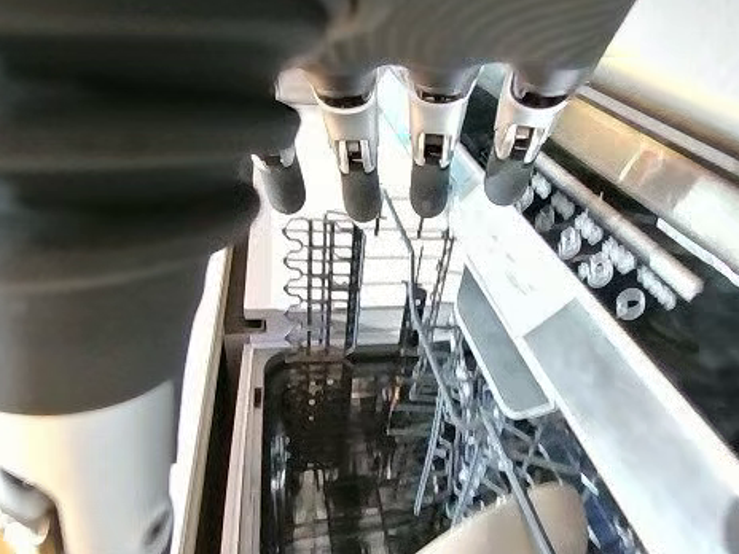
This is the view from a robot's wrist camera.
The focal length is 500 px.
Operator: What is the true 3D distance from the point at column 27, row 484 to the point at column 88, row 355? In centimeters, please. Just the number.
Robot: 2.2
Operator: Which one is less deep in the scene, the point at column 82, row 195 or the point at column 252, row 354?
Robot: point at column 82, row 195
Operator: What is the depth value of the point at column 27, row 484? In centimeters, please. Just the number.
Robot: 6.0
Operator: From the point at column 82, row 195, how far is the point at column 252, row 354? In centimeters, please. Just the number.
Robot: 52.4
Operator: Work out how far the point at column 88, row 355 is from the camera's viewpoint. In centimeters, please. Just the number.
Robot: 5.4
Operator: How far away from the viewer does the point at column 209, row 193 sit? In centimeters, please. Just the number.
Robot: 5.7
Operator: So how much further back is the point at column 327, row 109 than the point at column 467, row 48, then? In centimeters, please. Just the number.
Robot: 6.2
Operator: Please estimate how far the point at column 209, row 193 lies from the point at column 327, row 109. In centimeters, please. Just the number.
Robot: 9.5
